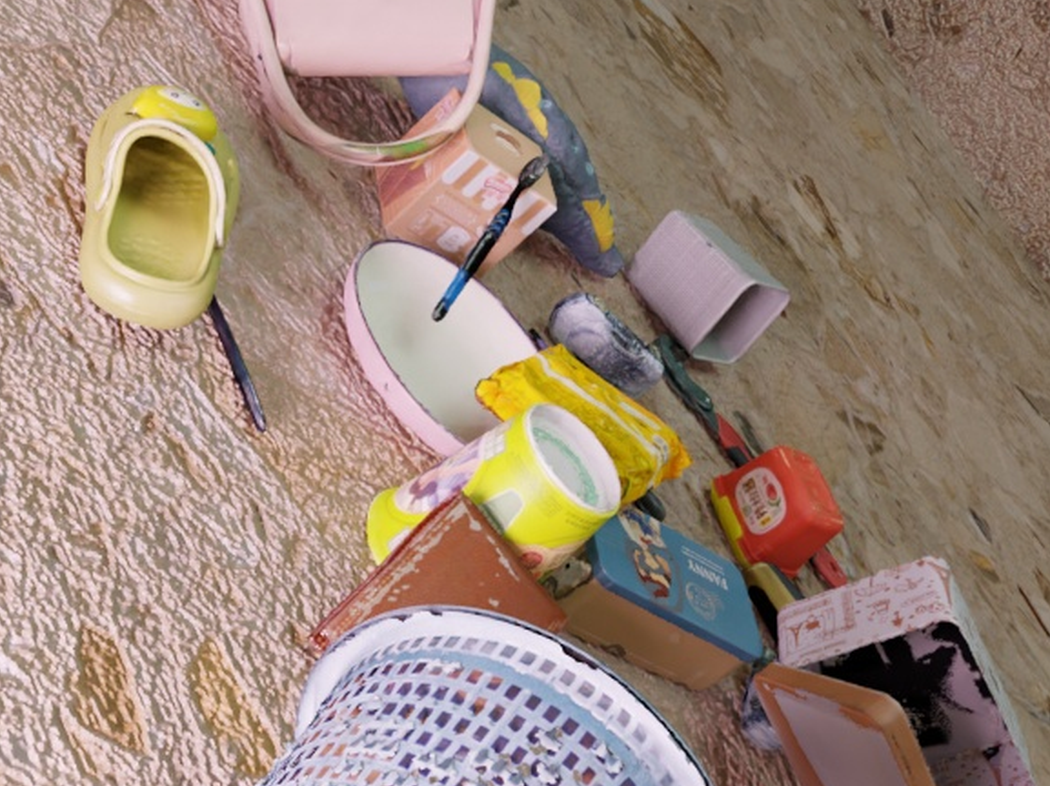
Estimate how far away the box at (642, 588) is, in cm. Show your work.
Opposite edges: (576, 559), (762, 660)
Actual size ≈ 14.4 cm
Apparent size = √((762 − 576)² + (660 − 559)²) = 212 px
Focal length ≈ 1670 px
Depth = focal length × actual size / apparent size = 1670 × 14.4 / 212 = 113.4 cm
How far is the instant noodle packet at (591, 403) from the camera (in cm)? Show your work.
Opposite edges: (510, 364), (669, 481)
Actual size ≈ 13.1 cm
Apparent size = √((669 − 510)² + (481 − 364)²) = 197 px
Depth = focal length × actual size / apparent size = 1670 × 13.1 / 197 = 111.1 cm
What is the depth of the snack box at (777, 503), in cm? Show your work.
Opposite edges: (737, 467), (794, 576)
Actual size ≈ 10.0 cm
Apparent size = √((794 − 737)² + (576 − 467)²) = 123 px
Depth = focal length × actual size / apparent size = 1670 × 10.0 / 123 = 135.8 cm
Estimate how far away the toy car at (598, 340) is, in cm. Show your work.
Opposite edges: (554, 306), (660, 381)
Actual size ≈ 10.4 cm
Apparent size = √((660 − 554)² + (381 − 306)²) = 130 px
Depth = focal length × actual size / apparent size = 1670 × 10.4 / 130 = 133.6 cm
